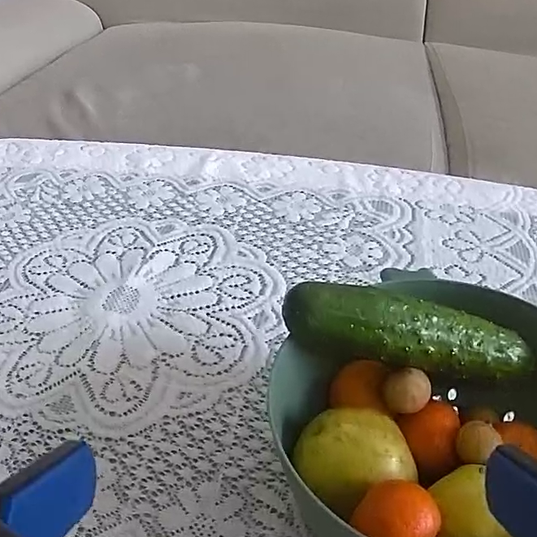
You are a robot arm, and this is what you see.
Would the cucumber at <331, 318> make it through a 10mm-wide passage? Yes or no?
No.
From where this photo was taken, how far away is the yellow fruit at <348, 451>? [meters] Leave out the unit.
0.291
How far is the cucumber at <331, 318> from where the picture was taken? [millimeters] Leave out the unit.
308
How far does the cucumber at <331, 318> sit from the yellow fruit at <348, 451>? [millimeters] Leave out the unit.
67
